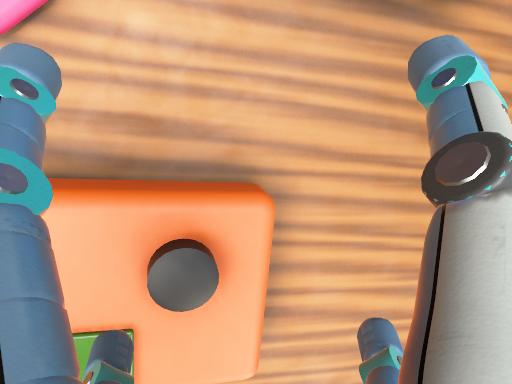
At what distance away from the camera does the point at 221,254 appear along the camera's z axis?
298 millimetres

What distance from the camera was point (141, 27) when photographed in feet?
0.944

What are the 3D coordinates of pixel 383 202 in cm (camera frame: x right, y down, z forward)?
(13.0, 1.1, 38.9)

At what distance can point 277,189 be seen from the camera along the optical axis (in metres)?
0.354

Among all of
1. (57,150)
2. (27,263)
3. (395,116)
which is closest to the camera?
(27,263)

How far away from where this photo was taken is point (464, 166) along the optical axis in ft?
0.200

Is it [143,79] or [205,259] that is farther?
[143,79]

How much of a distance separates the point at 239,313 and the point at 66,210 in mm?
157

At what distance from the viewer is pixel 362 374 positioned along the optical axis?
5.26 inches

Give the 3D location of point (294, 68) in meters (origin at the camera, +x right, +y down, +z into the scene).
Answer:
(0.033, -0.106, 0.327)

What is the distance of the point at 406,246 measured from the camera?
0.413 metres

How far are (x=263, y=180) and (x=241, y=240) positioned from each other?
2.83 inches

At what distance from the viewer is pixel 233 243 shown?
29.8cm

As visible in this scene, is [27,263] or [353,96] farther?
[353,96]

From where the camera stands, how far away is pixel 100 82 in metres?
0.291

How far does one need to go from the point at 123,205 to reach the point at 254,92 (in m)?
0.143

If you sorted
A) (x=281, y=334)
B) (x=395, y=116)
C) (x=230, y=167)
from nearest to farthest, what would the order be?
(x=230, y=167) → (x=395, y=116) → (x=281, y=334)

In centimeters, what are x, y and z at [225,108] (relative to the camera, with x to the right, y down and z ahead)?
(-2.6, -7.1, 32.1)

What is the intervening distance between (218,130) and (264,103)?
46 mm

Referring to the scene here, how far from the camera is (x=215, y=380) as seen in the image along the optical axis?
33.1cm

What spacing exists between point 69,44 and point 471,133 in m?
0.293

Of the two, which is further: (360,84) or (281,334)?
(281,334)

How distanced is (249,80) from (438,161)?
0.890 ft
